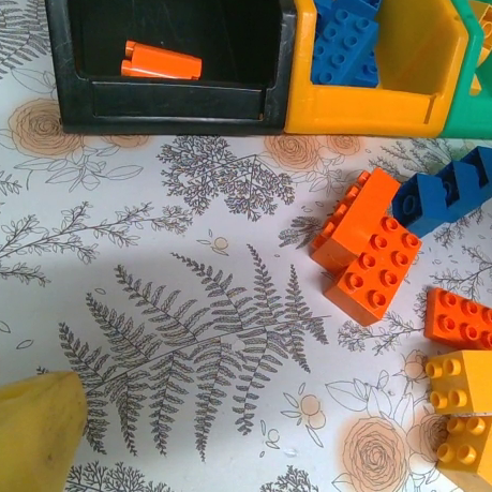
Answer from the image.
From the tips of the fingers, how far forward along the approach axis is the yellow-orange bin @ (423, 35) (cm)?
25.3cm.
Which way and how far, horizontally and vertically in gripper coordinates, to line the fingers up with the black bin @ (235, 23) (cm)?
Left by 3.7cm, then up by 7.9cm.
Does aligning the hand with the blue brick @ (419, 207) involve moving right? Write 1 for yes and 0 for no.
1
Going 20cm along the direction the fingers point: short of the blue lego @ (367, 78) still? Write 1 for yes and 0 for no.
1
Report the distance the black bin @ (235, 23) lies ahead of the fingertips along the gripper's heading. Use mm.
262mm.
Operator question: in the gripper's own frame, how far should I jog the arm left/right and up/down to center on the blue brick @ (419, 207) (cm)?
Right by 8.5cm, then down by 2.8cm.
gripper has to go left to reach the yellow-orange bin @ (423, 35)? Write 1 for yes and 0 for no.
0
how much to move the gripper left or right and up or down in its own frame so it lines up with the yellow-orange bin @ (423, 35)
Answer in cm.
Right by 9.6cm, then up by 7.1cm.
